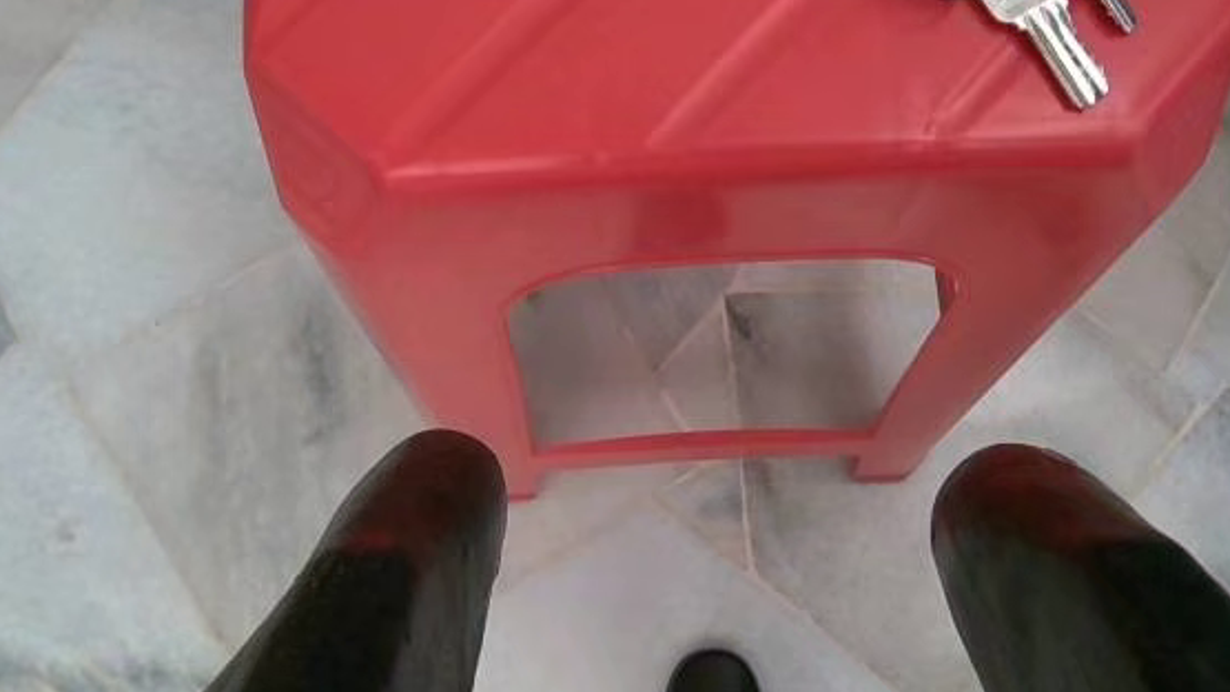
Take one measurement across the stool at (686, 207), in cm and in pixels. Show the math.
Physical size ≈ 24.6 cm
Opposite edges: (286, 207), (1164, 207)
Apparent size = 1164 − 286 = 878 px
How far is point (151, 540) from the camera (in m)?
0.659
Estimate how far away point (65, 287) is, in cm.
68.6
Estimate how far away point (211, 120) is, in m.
0.704
